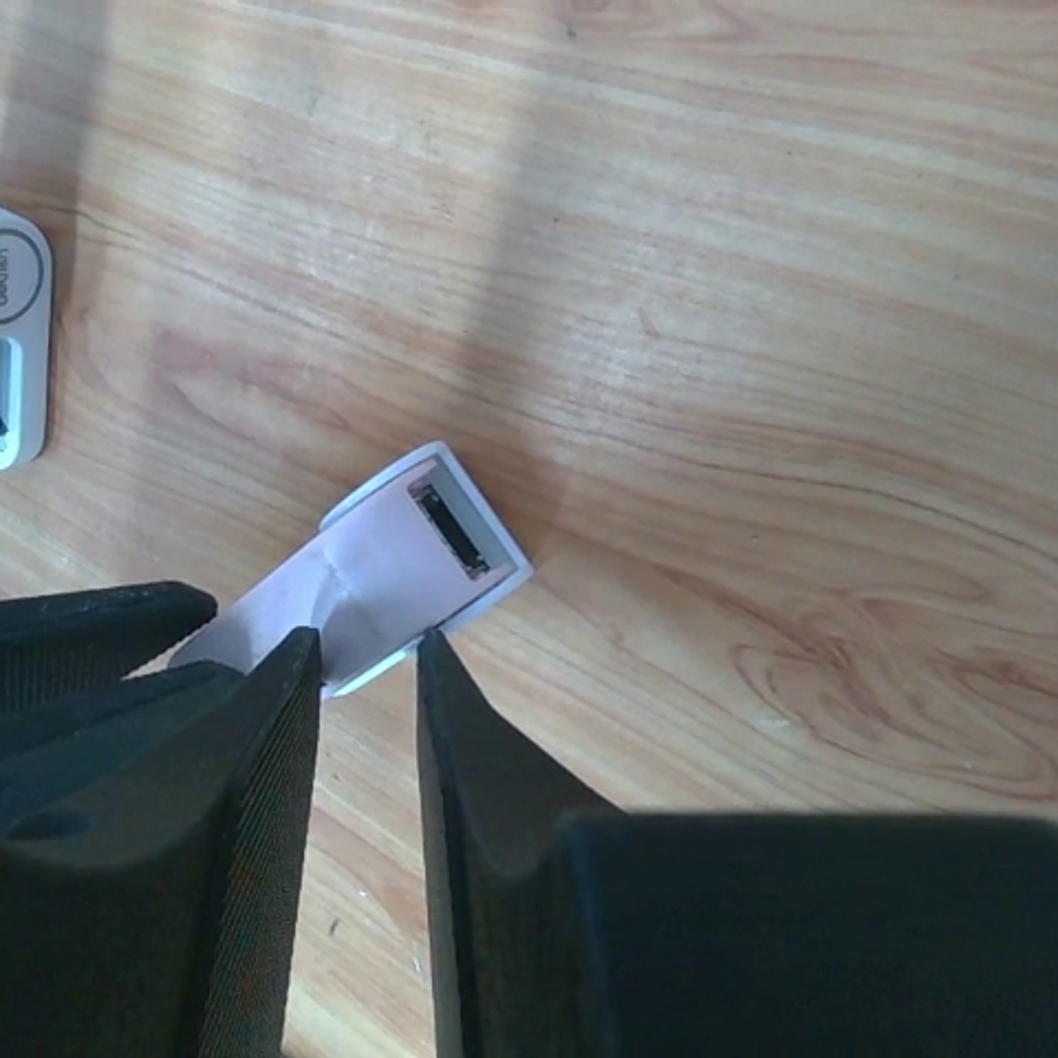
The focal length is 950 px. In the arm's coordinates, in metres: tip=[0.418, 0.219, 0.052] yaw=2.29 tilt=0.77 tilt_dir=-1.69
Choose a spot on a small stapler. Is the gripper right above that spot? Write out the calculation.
Small stapler: at (411, 560)
Spot straight below the gripper: (381, 639)
Gap right in the image ≈ 0.001 m
Gap up in the image ≈ 0.012 m
Image right, in the arm's axes = (cos(yaw), sin(yaw)) = (cos(2.29), sin(2.29)) = (-0.659, 0.752)
Image up, in the arm's axes = (-sin(yaw), cos(yaw)) = (-0.752, -0.659)
Move = gap right · image right + gap up · image up = 0.001 · (-0.659, 0.752) + 0.012 · (-0.752, -0.659) = (-0.010, -0.007) m
Goal = tip + move = (0.418, 0.219) + (-0.010, -0.007) = (0.408, 0.212) m
Length of the move = √((-0.010)² + (-0.007)²) = 0.012 m
Lined up (within 0.02 m)? 0.012 < 0.02, so yes
